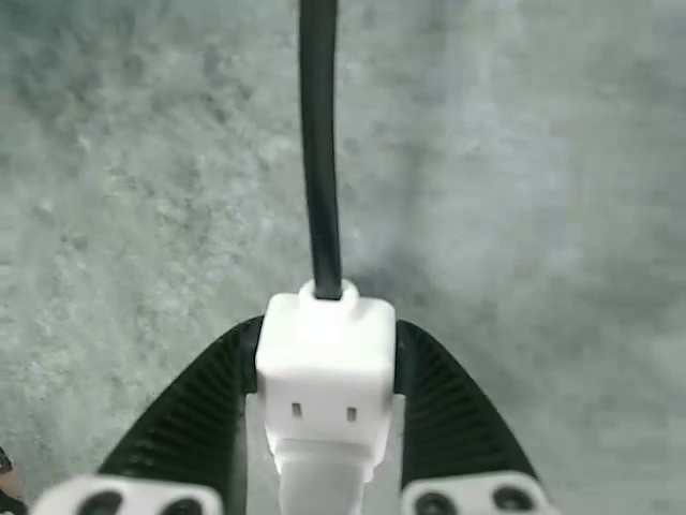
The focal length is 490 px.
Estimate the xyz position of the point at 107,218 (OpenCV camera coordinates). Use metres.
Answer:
(-0.064, -0.011, 0.137)

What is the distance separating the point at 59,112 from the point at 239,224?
5.2 centimetres

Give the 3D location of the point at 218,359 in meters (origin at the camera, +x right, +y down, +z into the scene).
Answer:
(-0.027, 0.023, 0.109)

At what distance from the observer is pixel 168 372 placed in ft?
0.533

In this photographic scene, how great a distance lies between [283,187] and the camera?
0.423 feet

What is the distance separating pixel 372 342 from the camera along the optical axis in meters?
0.116

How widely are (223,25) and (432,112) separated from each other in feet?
0.172

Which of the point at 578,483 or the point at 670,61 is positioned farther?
the point at 578,483

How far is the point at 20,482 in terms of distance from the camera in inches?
7.94

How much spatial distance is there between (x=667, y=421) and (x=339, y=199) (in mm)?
120

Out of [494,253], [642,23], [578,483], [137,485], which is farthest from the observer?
[578,483]

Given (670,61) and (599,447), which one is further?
(599,447)

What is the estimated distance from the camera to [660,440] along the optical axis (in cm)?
15.2

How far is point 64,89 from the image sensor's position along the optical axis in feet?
0.395

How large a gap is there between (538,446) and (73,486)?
13.7 centimetres

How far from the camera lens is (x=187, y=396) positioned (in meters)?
0.095

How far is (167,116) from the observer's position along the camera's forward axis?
0.395 feet
